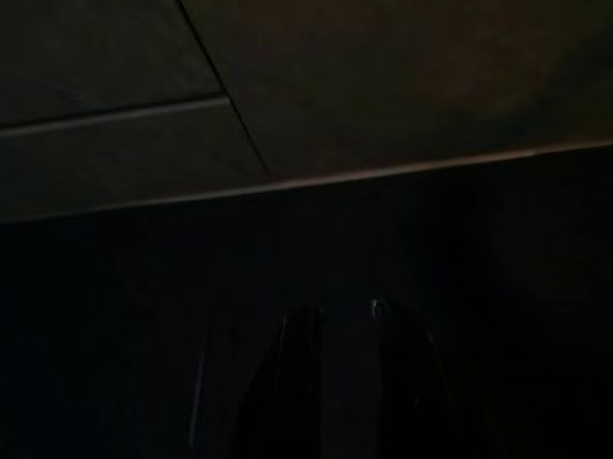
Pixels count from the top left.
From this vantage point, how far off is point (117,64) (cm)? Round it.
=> 33 centimeters
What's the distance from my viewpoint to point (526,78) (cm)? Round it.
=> 42 centimeters
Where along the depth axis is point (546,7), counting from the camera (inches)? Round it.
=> 13 inches
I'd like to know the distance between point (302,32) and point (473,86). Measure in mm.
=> 191 millimeters
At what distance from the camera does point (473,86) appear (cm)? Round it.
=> 43 centimeters
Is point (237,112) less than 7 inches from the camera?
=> No
